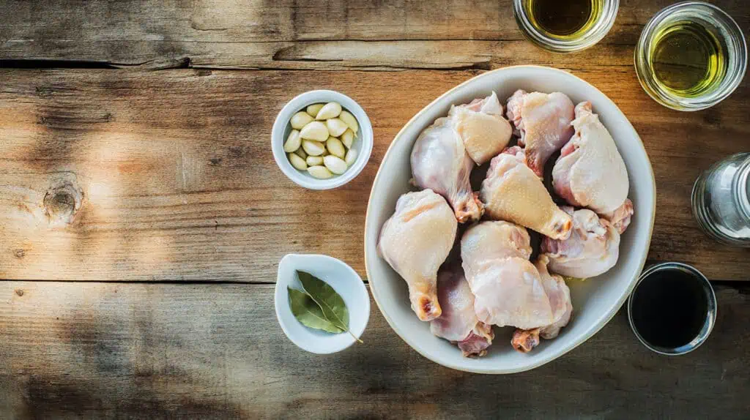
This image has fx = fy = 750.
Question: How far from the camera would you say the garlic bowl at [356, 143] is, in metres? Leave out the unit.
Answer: 0.71

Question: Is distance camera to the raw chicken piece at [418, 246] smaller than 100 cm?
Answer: yes

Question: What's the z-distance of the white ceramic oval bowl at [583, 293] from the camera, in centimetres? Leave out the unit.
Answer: 69

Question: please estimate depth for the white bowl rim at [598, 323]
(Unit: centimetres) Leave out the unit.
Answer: 65

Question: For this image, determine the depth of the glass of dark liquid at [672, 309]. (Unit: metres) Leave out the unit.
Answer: 0.72

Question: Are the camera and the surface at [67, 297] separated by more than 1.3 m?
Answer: no

